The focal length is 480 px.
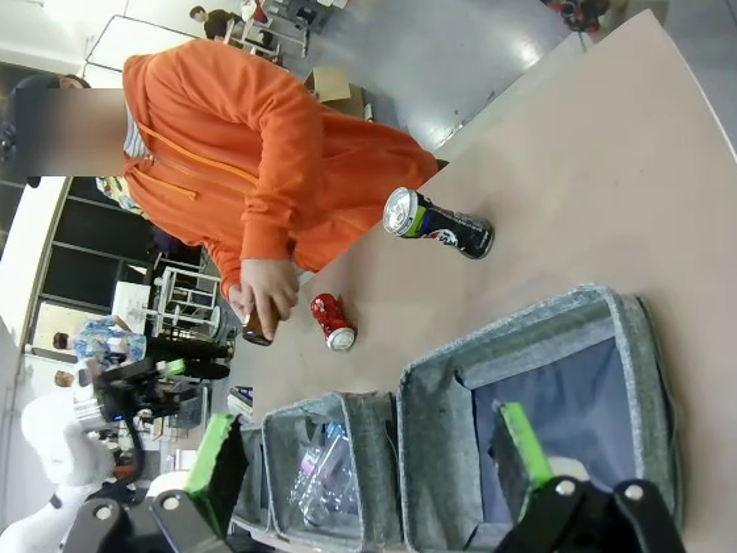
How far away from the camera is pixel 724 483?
27.2cm

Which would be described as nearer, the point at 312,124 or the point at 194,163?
the point at 312,124

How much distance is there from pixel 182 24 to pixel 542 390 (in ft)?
19.022

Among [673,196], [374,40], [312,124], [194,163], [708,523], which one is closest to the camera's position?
[708,523]

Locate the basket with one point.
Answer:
(648, 406)

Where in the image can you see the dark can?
[437,224]

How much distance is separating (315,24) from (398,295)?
5244 millimetres

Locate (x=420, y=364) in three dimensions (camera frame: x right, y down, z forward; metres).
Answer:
(0.058, 0.097, 0.517)

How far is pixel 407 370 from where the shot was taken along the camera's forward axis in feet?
1.730

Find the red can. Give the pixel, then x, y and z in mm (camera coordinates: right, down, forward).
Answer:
(329, 321), at (-69, 81, 843)

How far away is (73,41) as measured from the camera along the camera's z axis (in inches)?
175.85

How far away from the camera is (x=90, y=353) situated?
13.004ft

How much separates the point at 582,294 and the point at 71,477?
2.675 ft

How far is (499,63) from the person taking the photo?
203.2 cm

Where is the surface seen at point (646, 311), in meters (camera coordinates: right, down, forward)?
(0.250, 0.030, 0.372)

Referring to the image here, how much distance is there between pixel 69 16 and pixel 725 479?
20.753 ft

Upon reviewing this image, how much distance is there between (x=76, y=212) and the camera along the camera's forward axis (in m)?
5.600

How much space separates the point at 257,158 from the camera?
84.9 cm

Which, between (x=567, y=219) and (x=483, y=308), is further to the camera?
(x=483, y=308)

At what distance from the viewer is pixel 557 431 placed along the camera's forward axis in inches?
16.72
